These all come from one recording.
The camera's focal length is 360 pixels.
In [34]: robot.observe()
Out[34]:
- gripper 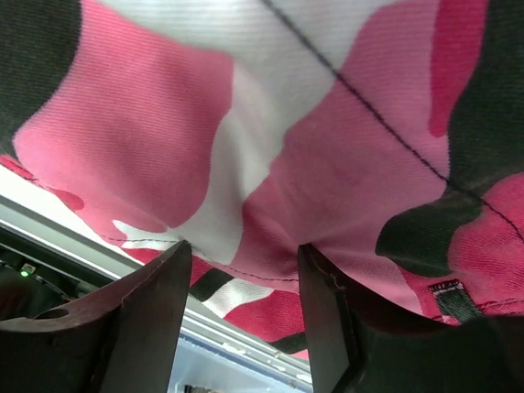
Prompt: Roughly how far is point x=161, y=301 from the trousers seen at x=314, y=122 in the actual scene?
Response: Roughly 67 mm.

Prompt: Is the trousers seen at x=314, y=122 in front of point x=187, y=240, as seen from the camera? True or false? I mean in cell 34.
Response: true

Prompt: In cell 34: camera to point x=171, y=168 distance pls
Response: It's roughly 109 mm from the lens.

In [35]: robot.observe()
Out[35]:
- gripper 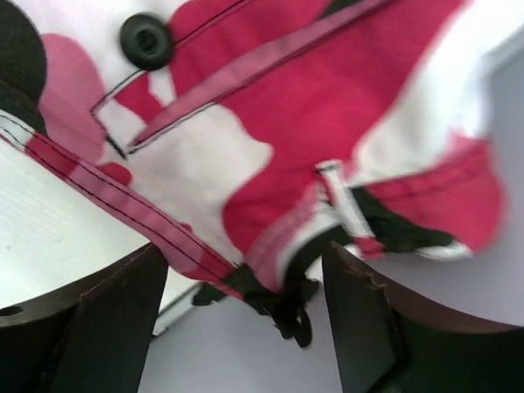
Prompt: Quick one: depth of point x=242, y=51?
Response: 146 mm.

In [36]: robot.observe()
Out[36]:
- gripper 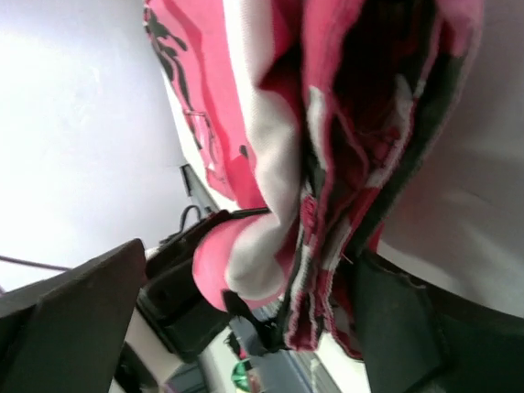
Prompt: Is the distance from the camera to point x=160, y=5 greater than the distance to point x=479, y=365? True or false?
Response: true

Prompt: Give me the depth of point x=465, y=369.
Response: Maybe 61 mm.

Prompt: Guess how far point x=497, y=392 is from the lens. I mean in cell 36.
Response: Approximately 57 mm.

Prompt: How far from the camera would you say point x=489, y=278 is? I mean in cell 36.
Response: Point x=489, y=278 sits about 145 mm away.

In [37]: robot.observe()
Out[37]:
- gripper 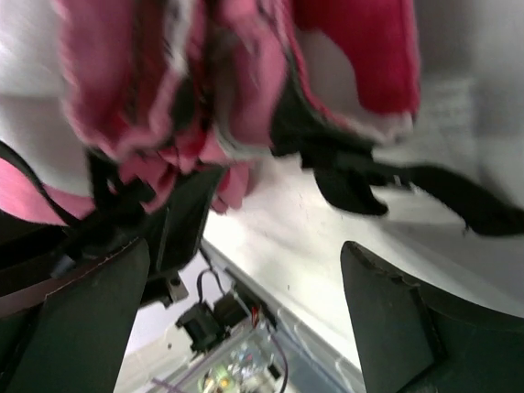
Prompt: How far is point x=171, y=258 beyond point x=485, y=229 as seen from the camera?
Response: Something like 100 mm.

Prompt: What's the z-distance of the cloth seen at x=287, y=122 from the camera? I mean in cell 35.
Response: The camera is 155 mm from the cloth seen at x=287, y=122.

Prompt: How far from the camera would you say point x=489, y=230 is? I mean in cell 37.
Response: The camera is 98 mm from point x=489, y=230.

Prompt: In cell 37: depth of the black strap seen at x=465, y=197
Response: I'd estimate 97 mm.

